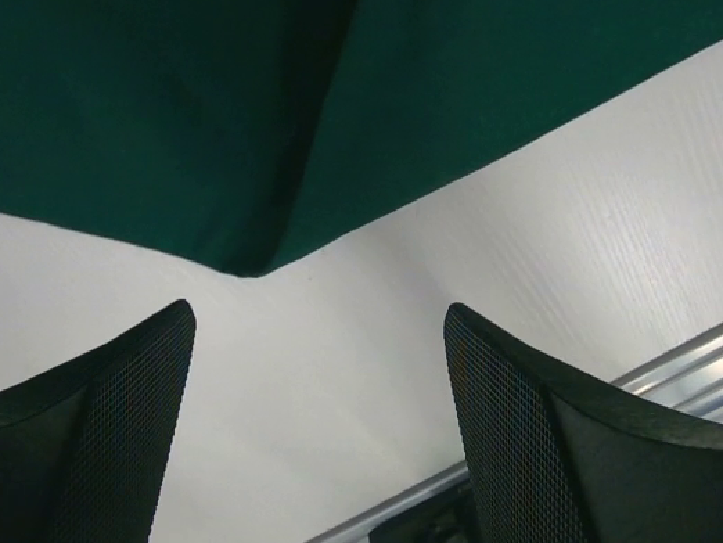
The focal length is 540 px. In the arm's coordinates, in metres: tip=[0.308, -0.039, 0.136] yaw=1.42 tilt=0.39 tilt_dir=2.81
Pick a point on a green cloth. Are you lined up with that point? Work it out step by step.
Green cloth: pixel (212, 86)
Going straight down, the gripper lands at: (301, 165)
Error right in the picture ≈ -0.039 m
Error up in the picture ≈ 0.038 m
Picture right, in the arm's axes = (cos(yaw), sin(yaw)) = (cos(1.42), sin(1.42)) = (0.150, 0.989)
Picture up, in the arm's axes = (-sin(yaw), cos(yaw)) = (-0.989, 0.150)
Move = error right × picture right + error up × picture up = -0.039 × (0.150, 0.989) + 0.038 × (-0.989, 0.150) = (-0.043, -0.033) m
New position = tip + move = (0.308, -0.039) + (-0.043, -0.033) = (0.265, -0.072) m
Length of the move = √((-0.043)² + (-0.033)²) = 0.054 m
Lined up (within 0.02 m)? 0.054 ≥ 0.02, so no
